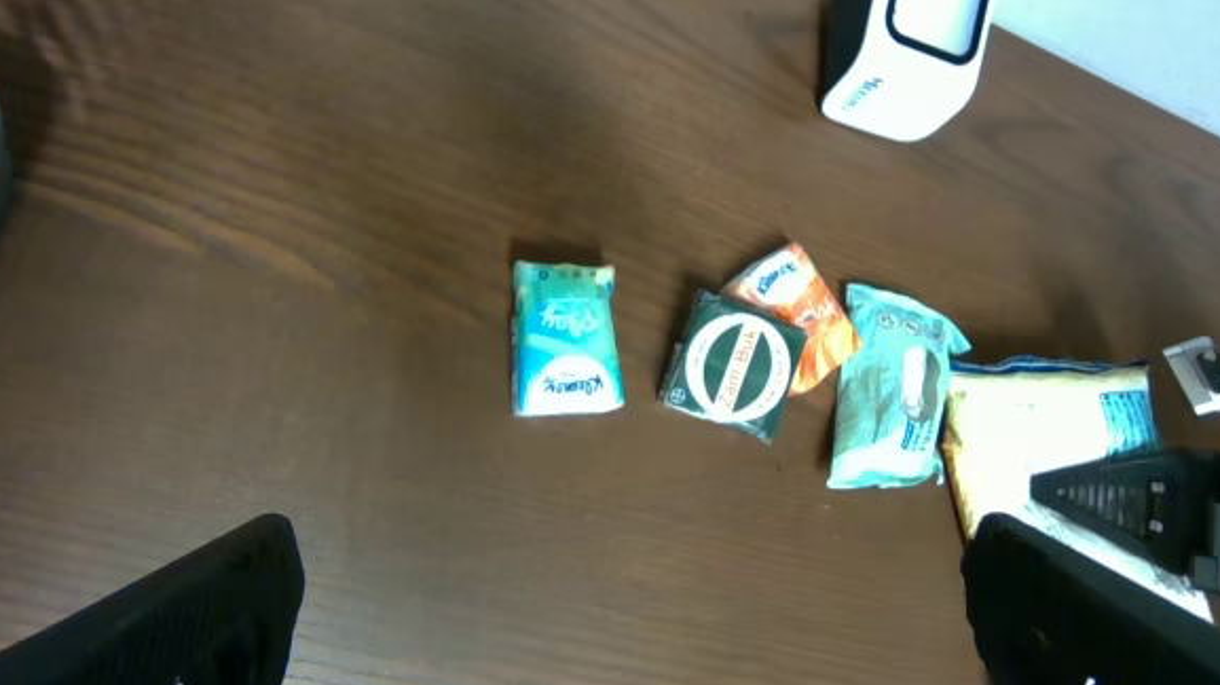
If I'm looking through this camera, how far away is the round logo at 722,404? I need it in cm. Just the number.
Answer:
35.7
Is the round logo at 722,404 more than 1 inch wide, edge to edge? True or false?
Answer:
true
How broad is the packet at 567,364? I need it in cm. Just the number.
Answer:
4.9
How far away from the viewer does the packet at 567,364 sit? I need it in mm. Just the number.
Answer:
330
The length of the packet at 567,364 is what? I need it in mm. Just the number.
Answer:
72
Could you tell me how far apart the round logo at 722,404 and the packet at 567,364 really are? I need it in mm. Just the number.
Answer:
85
